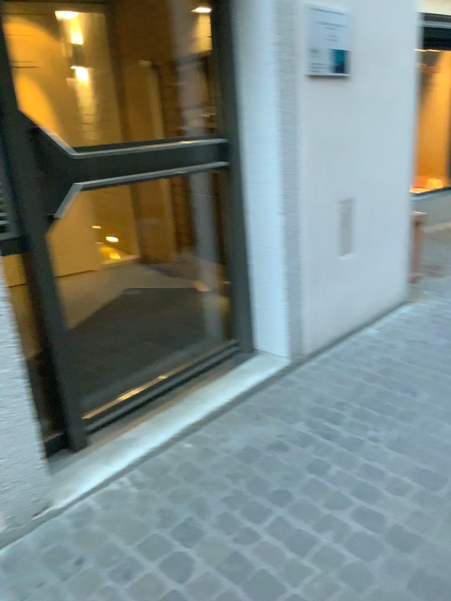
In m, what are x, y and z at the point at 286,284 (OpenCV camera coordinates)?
(0.31, -0.05, 2.49)

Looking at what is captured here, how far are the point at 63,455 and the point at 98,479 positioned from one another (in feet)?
0.64

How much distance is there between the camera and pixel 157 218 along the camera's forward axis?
4355 millimetres

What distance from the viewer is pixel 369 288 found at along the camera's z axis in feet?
10.4

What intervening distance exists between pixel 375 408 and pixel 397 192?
1.58 m

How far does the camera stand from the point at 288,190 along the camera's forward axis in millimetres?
2381

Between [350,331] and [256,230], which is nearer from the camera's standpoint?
[256,230]

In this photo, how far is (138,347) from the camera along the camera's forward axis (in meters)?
2.97

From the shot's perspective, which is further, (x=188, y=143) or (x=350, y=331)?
(x=350, y=331)

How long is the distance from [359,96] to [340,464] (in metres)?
1.95

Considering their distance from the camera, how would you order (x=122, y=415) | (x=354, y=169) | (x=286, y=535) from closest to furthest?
(x=286, y=535) < (x=122, y=415) < (x=354, y=169)

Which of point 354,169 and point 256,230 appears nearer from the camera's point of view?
point 256,230

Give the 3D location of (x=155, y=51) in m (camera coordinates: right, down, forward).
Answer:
(-0.52, -1.82, 3.77)

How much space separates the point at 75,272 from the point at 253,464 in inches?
126

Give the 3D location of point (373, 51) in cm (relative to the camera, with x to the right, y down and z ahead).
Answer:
(82, -133, 274)

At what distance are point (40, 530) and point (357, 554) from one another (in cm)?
100

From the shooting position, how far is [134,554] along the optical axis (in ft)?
5.00

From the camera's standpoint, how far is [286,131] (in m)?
2.30

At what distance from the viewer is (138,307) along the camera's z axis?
3.65m

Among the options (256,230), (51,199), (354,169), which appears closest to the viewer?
(51,199)

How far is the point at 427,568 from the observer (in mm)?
1462

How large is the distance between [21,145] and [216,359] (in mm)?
1406

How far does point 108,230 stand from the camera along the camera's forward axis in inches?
185
